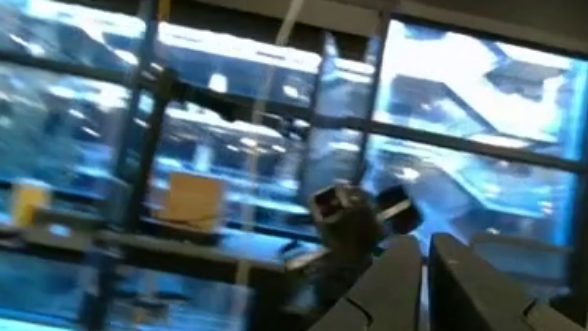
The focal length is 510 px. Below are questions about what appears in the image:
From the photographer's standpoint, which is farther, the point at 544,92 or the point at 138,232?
the point at 544,92

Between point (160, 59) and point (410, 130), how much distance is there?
1764 mm

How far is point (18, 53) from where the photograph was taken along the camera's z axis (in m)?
3.741

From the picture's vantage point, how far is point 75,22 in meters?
3.722

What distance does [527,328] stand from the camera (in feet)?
0.197

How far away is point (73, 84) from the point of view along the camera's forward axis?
3.706 metres

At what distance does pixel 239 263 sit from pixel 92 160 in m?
2.791

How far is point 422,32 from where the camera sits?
3.543m

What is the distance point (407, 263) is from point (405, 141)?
352.7 cm

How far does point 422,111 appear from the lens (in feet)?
11.579

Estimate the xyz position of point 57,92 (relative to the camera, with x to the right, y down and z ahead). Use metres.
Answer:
(-1.555, -0.485, 3.711)

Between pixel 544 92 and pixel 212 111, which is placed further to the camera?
pixel 544 92

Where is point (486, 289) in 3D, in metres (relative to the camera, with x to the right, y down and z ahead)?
(0.028, 0.018, 0.072)

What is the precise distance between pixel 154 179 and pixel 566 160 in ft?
10.139

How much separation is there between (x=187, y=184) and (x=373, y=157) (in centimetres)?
224.5

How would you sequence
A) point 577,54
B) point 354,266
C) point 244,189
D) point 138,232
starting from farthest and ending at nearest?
1. point 577,54
2. point 244,189
3. point 138,232
4. point 354,266

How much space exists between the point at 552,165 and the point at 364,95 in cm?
145.2

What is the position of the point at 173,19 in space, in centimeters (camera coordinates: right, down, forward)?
(-80.0, -98.4, 364.3)

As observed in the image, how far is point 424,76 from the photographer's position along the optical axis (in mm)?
3535

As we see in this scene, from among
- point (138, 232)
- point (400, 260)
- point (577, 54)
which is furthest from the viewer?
point (577, 54)

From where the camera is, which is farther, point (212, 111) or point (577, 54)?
point (577, 54)

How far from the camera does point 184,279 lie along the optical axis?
47.84 inches

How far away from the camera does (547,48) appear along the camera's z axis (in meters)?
3.445
